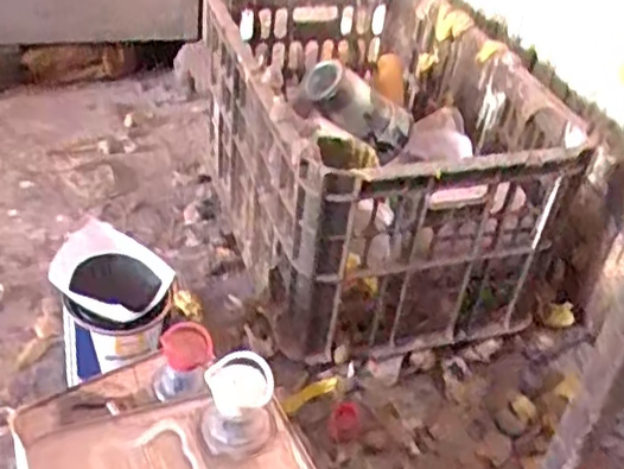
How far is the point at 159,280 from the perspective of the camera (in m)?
0.82

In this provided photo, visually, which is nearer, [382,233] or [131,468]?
[131,468]

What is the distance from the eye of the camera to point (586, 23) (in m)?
0.95

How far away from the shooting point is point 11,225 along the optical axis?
41.16 inches

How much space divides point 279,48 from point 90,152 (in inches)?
13.82

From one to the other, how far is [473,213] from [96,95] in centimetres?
81.0

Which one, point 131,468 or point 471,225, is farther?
point 471,225

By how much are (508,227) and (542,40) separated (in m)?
0.30

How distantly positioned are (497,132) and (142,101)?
0.63 m

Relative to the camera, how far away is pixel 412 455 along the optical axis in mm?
846

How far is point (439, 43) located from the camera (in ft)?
3.58

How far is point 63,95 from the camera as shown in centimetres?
139.2

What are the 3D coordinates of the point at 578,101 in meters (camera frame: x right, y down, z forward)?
(0.329, -0.164, 0.965)

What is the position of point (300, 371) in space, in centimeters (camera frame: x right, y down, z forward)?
(-1.3, 16.1, 91.8)

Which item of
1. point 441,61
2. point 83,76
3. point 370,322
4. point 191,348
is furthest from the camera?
point 83,76

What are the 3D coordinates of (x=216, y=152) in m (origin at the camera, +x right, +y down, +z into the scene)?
(-0.145, -0.124, 1.178)

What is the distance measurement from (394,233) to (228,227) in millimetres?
378

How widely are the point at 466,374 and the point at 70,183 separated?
656 millimetres

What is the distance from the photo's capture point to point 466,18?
1.08 meters

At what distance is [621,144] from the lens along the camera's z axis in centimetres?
91.0

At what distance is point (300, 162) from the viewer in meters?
0.77

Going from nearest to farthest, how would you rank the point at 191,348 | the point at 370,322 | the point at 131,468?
the point at 131,468 < the point at 191,348 < the point at 370,322

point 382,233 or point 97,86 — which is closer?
point 382,233
